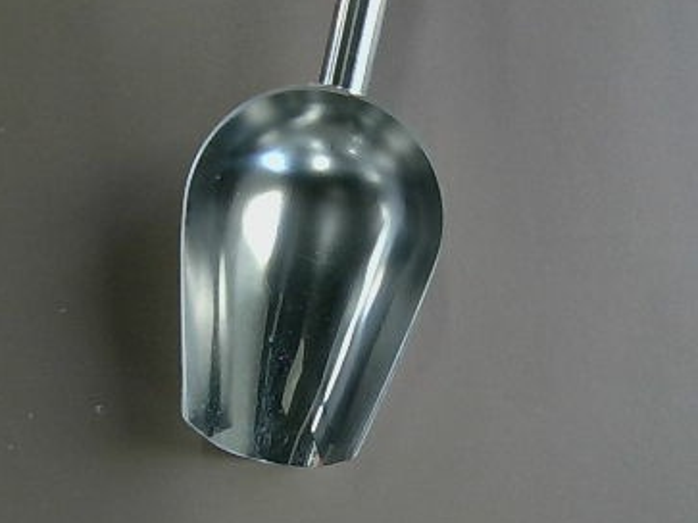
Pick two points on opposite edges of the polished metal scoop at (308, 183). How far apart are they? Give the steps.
Actual size ~ 9.1 cm
Edges: (187, 183), (437, 183)
Size in pixels = 437 - 187 = 250 px
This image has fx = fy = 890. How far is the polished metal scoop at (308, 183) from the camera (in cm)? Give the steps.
Distance = focal length * actual size / size in pixels = 890 * 9.1 / 250 = 32.4 cm
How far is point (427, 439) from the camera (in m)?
0.365
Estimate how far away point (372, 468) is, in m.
0.364
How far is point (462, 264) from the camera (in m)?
0.366
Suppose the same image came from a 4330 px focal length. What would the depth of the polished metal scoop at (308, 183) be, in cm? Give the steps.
Distance = focal length * actual size / size in pixels = 4330 * 9.1 / 250 = 157.6 cm
